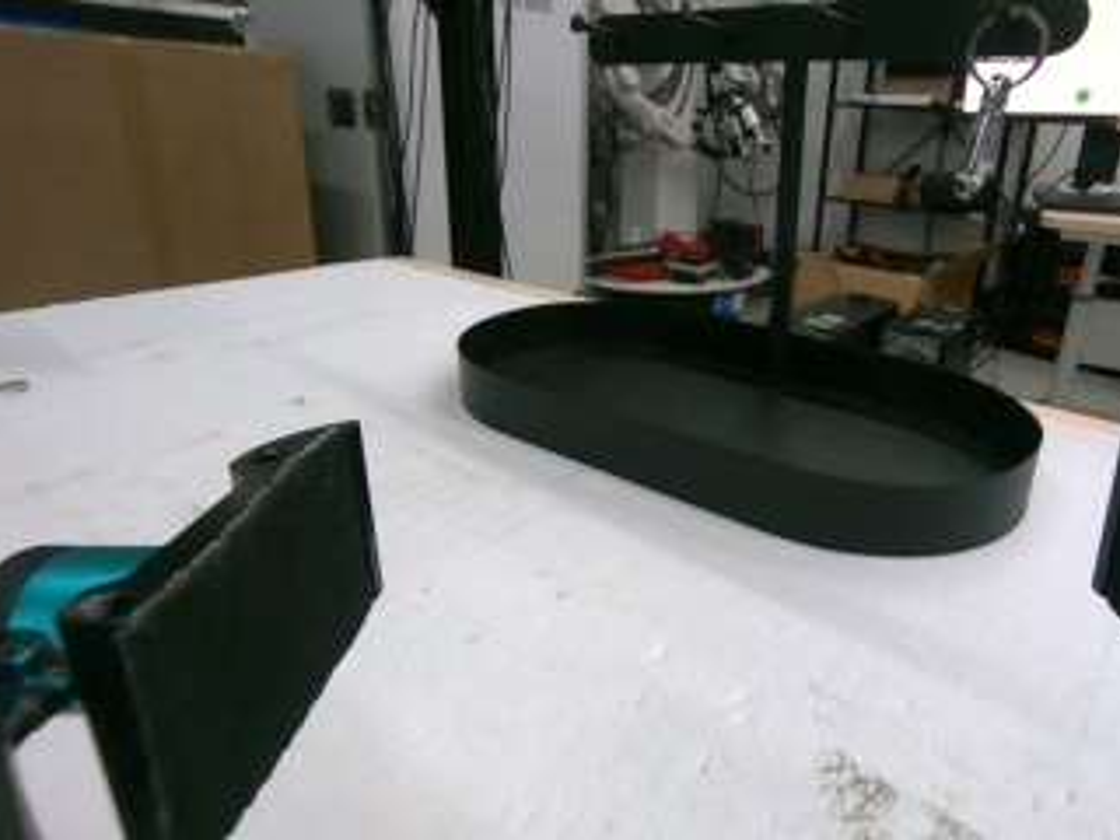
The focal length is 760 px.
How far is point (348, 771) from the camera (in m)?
0.181
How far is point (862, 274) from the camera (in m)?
2.719
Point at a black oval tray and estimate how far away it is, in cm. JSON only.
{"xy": [869, 456], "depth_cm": 35.3}
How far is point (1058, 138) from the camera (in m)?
2.680
